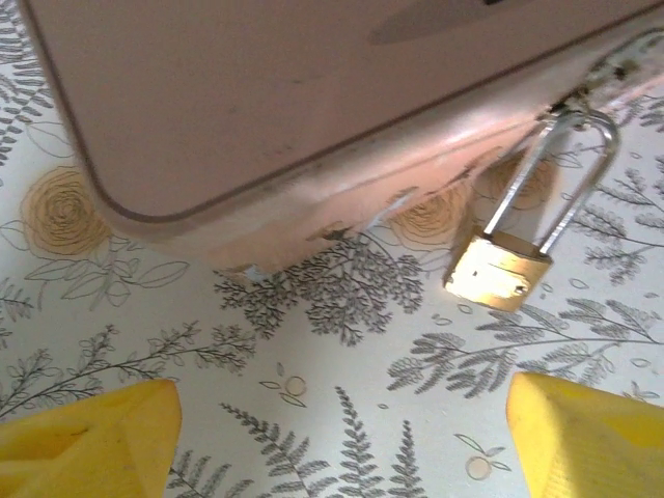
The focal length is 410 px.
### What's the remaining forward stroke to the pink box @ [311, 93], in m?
0.02 meters

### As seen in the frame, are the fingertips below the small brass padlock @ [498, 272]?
yes

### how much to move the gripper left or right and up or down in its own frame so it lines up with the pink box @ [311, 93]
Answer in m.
left 0.01 meters and up 0.06 meters

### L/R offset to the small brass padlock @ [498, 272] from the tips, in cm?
right 6 centimeters

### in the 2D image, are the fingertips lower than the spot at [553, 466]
no

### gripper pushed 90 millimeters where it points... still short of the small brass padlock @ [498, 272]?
no

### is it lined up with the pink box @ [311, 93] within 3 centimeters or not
no

